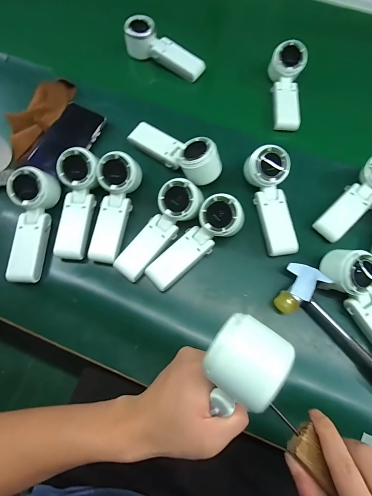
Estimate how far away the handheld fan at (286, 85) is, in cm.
49.8
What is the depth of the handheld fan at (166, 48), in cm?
53.5
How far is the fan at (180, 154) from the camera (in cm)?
44.0
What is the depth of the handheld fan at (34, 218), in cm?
40.2
